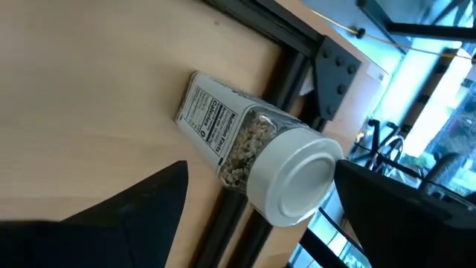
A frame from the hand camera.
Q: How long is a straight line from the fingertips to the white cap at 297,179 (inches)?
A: 0.6 inches.
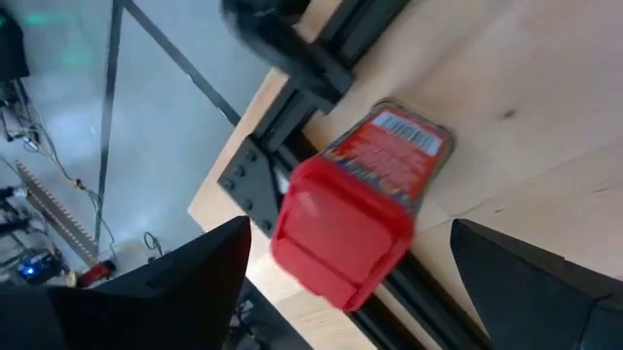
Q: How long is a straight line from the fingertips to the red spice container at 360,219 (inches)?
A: 0.4 inches.
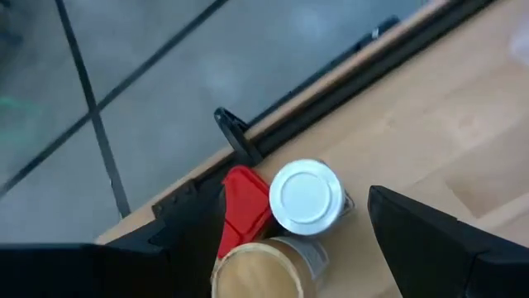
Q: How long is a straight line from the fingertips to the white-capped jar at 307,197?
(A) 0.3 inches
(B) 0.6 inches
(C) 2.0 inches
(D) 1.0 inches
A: (C) 2.0 inches
